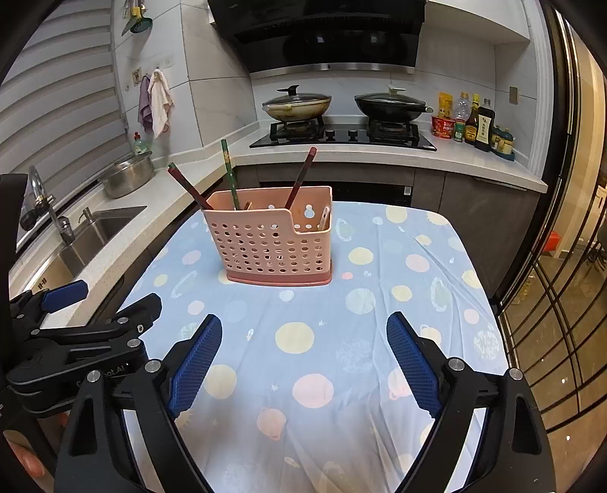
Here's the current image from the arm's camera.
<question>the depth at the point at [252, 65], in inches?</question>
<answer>36.6</answer>
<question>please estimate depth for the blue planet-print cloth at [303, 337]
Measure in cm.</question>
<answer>30.6</answer>
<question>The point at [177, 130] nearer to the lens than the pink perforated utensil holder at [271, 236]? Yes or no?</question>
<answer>no</answer>
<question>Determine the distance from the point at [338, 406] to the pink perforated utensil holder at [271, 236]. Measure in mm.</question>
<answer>234</answer>
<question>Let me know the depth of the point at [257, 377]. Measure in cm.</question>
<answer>26.4</answer>
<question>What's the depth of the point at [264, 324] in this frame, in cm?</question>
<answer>32.7</answer>
